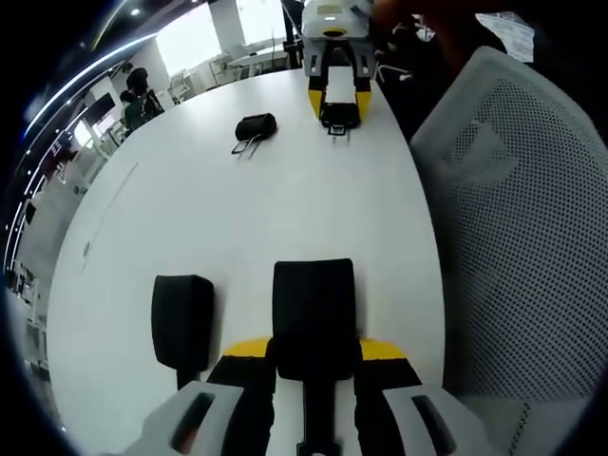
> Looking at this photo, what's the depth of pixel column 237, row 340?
12.9 cm.
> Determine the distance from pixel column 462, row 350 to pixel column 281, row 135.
31.3 cm.
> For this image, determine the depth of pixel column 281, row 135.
24.3 cm.
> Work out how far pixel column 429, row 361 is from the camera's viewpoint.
10.7 cm.
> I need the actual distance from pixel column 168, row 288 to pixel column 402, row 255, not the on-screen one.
18.3 cm.
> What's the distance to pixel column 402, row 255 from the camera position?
14.8 cm.
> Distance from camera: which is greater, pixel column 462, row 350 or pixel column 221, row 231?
Pixel column 221, row 231.
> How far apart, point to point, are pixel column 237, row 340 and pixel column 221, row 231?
10.0 cm.
